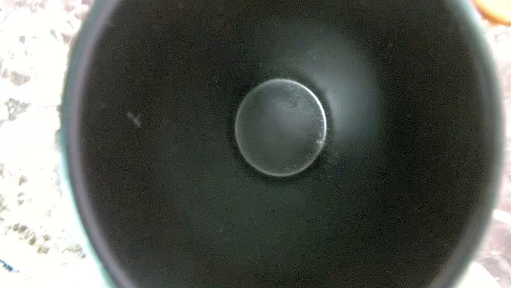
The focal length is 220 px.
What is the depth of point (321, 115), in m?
0.139
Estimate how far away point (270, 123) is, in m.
0.137
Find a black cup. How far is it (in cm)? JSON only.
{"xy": [283, 125], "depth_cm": 13.8}
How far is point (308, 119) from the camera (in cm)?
13.9
